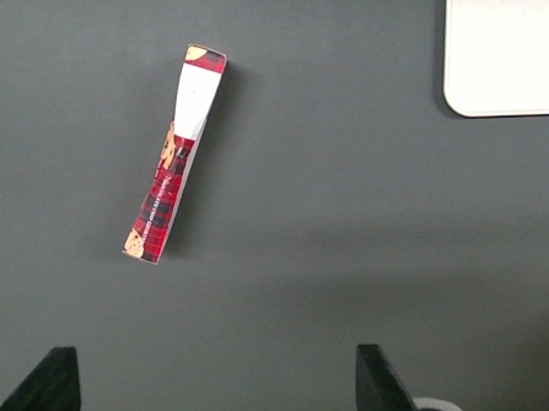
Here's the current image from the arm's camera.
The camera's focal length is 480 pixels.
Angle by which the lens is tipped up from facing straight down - 12°
